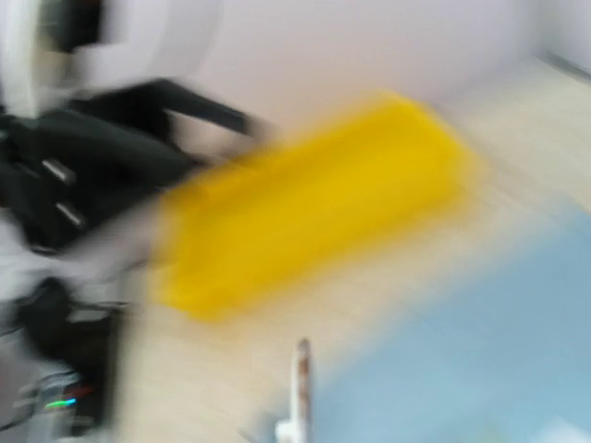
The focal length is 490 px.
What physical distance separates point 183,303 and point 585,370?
16.04 inches

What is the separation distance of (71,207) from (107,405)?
0.369m

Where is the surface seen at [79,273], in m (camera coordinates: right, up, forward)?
(-0.355, -0.085, 0.761)

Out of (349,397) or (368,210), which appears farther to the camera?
(368,210)

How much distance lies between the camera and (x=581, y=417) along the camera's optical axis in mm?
283

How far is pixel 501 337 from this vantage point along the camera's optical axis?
360 mm

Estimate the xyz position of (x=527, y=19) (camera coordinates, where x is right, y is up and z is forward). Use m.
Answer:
(0.363, 0.316, 0.688)

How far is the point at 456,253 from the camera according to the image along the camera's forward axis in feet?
1.478

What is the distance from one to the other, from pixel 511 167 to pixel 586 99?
0.502ft

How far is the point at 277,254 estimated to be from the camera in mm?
535

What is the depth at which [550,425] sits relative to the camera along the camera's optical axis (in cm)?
29.0

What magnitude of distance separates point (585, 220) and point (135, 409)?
483 mm

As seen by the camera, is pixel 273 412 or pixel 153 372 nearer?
pixel 273 412

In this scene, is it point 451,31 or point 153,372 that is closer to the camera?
point 153,372

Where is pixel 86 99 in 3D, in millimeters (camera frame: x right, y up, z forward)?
(-109, 63, 239)

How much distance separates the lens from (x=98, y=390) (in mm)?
532

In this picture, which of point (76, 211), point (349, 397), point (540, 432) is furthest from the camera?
point (349, 397)

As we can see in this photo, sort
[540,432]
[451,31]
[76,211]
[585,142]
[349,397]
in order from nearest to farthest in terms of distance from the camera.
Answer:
1. [76,211]
2. [540,432]
3. [349,397]
4. [585,142]
5. [451,31]

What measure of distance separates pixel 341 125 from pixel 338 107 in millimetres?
41

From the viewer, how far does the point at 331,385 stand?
399 millimetres

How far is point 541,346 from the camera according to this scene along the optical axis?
0.337m

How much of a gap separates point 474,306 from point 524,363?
7.1 centimetres

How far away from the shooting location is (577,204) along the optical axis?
425mm
